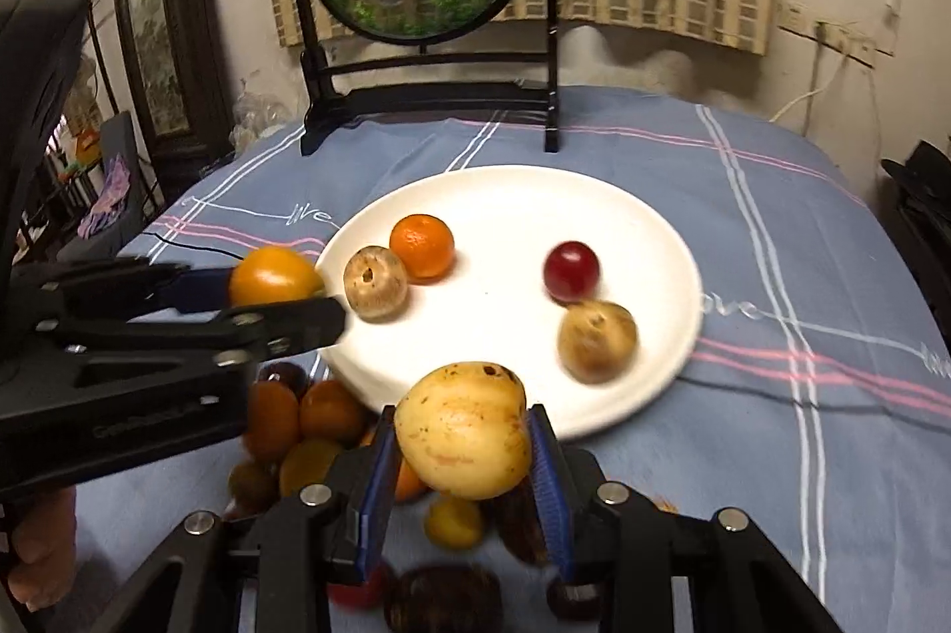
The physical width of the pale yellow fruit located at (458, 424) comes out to 3.2 centimetres.
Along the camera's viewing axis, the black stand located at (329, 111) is 53.9 centimetres out.
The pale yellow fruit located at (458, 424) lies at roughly 9.2 centimetres from the camera.
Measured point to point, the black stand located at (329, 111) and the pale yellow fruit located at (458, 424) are 59.2 centimetres apart.
